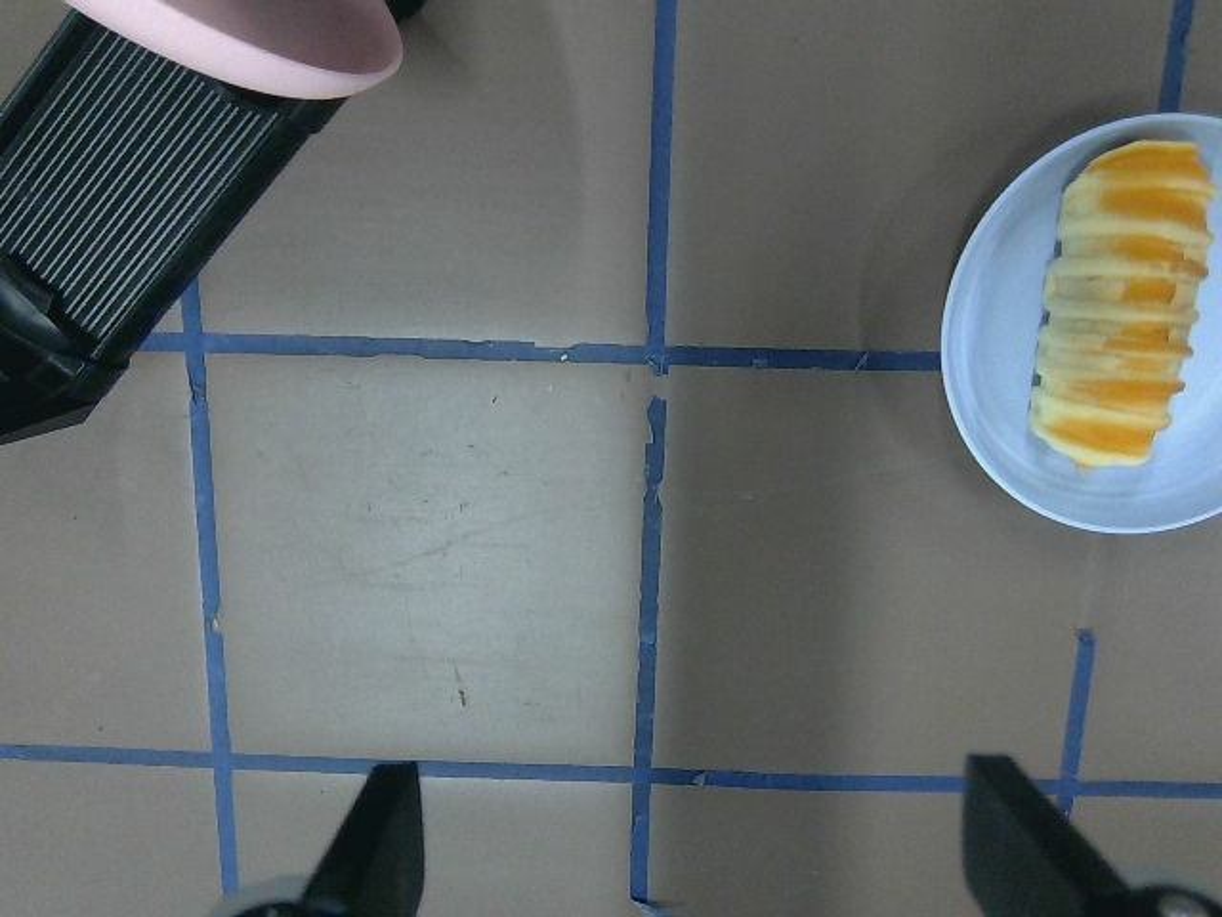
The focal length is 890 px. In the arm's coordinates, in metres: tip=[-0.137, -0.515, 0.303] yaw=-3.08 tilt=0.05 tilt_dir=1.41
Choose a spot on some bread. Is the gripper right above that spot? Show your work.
Bread: at (1125, 306)
Spot straight below the gripper: (650, 475)
Gap right in the picture ≈ 0.213 m
Gap up in the picture ≈ 0.082 m
Picture right, in the arm's axes = (cos(yaw), sin(yaw)) = (cos(-3.08), sin(-3.08)) = (-0.998, -0.062)
Picture up, in the arm's axes = (-sin(yaw), cos(yaw)) = (0.062, -0.998)
Move = gap right × picture right + gap up × picture up = 0.213 × (-0.998, -0.062) + 0.082 × (0.062, -0.998) = (-0.207, -0.095) m
Target = tip + move = (-0.137, -0.515) + (-0.207, -0.095) = (-0.344, -0.610) m
Distance to move = √((-0.207)² + (-0.095)²) = 0.228 m
Lined up (within 0.02 m)? 0.228 ≥ 0.02, so no
